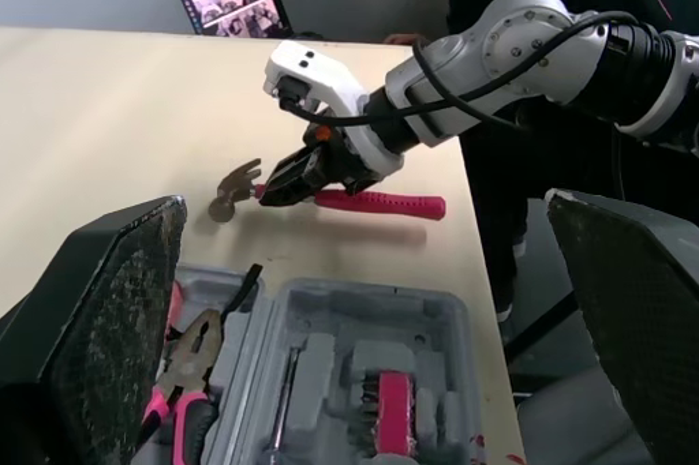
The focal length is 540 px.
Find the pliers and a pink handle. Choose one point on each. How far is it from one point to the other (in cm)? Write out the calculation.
Pliers: at (178, 390), depth ≈ 28.4 cm
Pink handle: at (366, 202), depth ≈ 41.3 cm
Difference across the image ≈ 14.3 cm
Depth difference = 41.3 - 28.4 = 12.9 cm
Distance = √(difference across the image² + depth difference²) = √(14.3² + 12.9²) = 19.3 cm
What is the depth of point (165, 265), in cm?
9.0
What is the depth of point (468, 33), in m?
0.33
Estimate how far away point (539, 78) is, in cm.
31.2
